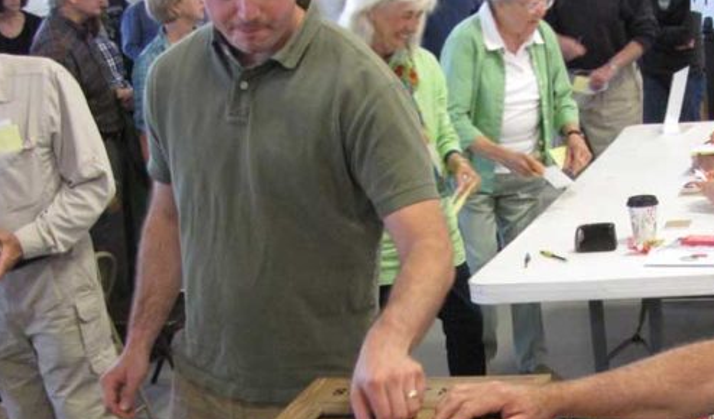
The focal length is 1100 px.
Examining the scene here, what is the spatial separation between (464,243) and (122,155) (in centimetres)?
167

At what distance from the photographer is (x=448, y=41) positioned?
4176mm

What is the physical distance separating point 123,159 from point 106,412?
2114 mm

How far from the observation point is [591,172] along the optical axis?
4.05 metres

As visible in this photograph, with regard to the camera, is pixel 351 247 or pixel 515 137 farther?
pixel 515 137

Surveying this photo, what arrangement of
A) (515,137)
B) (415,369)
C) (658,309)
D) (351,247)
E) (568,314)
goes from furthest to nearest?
(568,314), (515,137), (658,309), (351,247), (415,369)

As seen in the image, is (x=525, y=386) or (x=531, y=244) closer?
(x=525, y=386)

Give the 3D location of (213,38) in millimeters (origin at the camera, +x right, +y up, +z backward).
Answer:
(-256, 307, -2071)

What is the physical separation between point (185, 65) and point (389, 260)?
137 centimetres

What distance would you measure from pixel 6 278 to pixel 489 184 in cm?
181

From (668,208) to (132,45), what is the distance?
4058mm

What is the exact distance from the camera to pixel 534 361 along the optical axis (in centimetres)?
416

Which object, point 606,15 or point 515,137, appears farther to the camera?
point 606,15

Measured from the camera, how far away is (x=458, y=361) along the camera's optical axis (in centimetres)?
390

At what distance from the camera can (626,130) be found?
16.0 ft

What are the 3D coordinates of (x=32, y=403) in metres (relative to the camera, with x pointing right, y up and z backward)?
(-0.88, -0.53, -3.09)

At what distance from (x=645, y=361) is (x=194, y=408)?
0.85 m

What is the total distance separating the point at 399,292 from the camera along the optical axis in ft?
5.92

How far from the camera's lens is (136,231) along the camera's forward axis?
200 inches

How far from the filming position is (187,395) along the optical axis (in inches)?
84.3

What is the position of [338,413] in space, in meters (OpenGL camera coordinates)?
(-0.03, -0.32, -1.70)

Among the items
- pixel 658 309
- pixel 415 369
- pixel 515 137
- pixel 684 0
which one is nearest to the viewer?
pixel 415 369

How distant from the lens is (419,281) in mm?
1817
